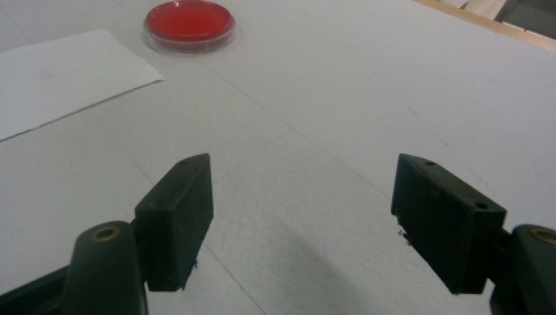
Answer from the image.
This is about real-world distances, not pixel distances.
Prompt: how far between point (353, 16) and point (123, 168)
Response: 28.8 cm

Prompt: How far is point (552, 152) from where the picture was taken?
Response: 19.9 cm

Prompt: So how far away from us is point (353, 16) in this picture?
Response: 32.1 cm

